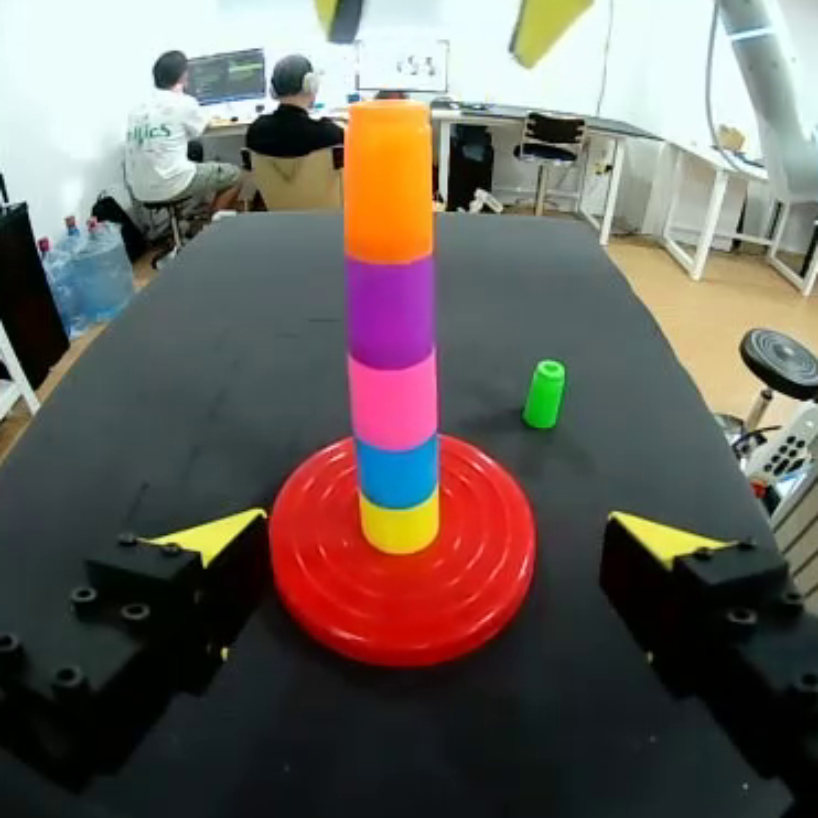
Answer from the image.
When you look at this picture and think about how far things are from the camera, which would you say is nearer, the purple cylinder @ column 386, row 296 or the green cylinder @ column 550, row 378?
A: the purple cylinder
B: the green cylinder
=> A
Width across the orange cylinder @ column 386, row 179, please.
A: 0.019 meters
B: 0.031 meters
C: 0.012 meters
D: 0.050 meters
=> B
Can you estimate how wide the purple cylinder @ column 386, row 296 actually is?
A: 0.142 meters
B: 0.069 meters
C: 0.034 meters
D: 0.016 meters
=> C
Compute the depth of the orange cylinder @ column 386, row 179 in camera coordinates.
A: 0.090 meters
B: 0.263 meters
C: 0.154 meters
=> C
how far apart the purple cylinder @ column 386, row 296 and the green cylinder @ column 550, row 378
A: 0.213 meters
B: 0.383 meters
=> A
